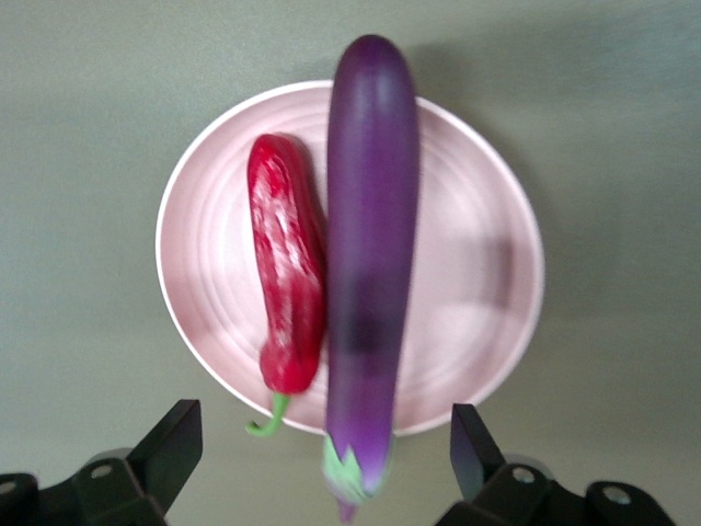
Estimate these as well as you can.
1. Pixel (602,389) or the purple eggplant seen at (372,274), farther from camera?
pixel (602,389)
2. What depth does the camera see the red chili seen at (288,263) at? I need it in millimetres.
about 203 millimetres
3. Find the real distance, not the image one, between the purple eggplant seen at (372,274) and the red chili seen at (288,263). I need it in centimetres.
about 4.6 centimetres
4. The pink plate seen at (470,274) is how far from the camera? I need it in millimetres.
about 228 millimetres
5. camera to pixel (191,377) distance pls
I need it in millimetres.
about 295 millimetres
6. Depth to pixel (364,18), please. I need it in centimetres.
about 19.1 centimetres
